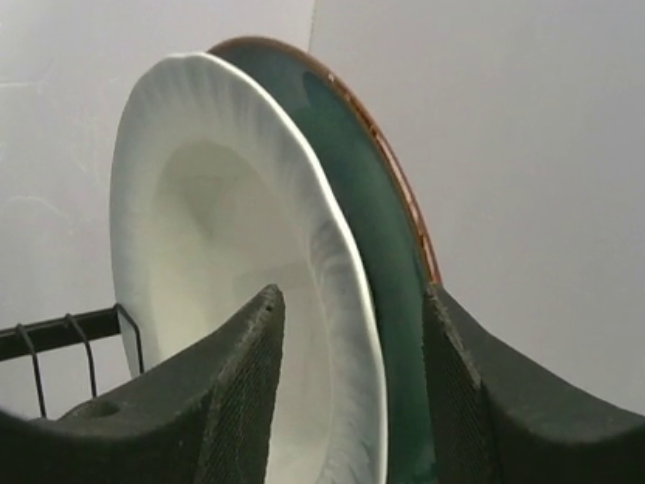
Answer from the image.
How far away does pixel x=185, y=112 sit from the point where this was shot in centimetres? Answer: 22.9
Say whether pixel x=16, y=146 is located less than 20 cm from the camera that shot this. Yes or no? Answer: No.
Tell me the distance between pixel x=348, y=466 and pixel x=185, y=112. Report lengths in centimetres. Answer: 13.7
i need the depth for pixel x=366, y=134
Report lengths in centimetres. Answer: 17.7
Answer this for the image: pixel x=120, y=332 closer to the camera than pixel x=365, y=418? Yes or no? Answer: No.
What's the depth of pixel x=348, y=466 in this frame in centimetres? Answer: 17.6
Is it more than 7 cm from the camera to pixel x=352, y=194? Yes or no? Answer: Yes.
